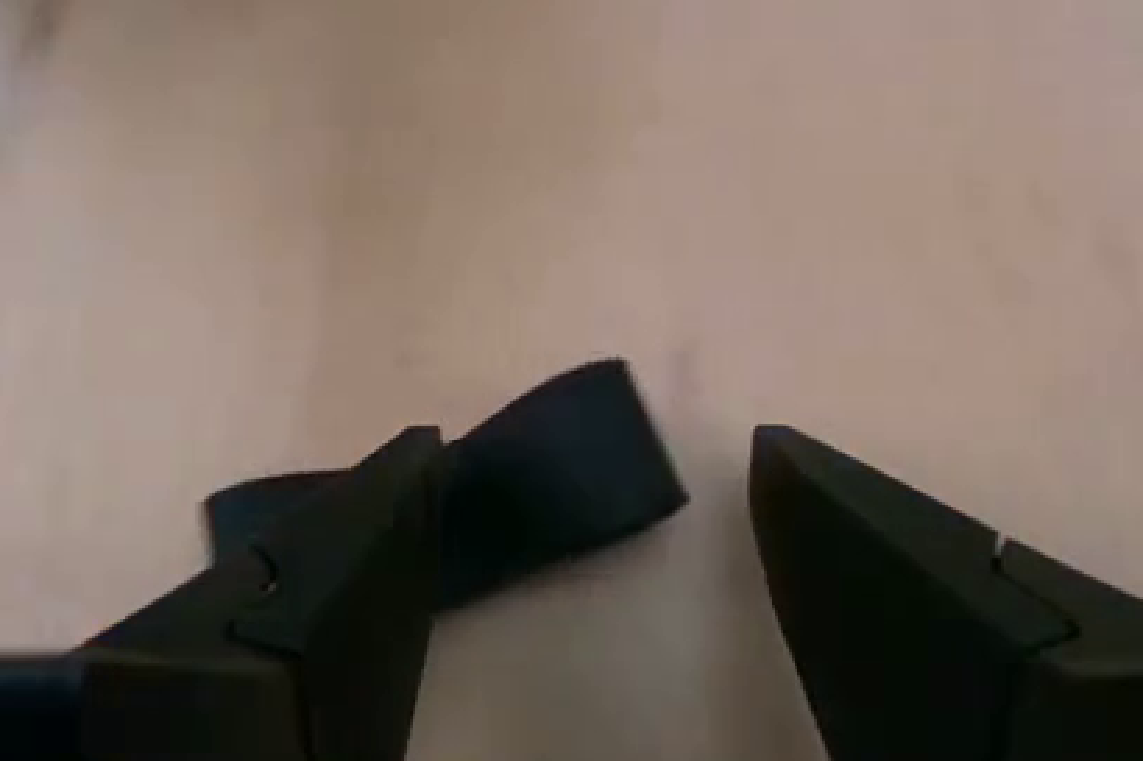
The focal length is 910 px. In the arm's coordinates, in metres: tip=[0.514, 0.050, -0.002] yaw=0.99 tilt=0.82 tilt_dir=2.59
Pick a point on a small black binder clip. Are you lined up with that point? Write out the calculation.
Small black binder clip: at (556, 472)
Spot straight below the gripper: (610, 469)
Offset right in the image ≈ -0.006 m
Offset up in the image ≈ 0.000 m
Image right, in the arm's axes = (cos(yaw), sin(yaw)) = (cos(0.99), sin(0.99)) = (0.549, 0.836)
Image up, in the arm's axes = (-sin(yaw), cos(yaw)) = (-0.836, 0.549)
Move = offset right × image right + offset up × image up = -0.006 × (0.549, 0.836) + 0.000 × (-0.836, 0.549) = (-0.003, -0.005) m
Target = tip + move = (0.514, 0.050) + (-0.003, -0.005) = (0.511, 0.045) m
Length of the move = √((-0.003)² + (-0.005)²) = 0.006 m
Lined up (within 0.02 m)? 0.006 < 0.02, so yes
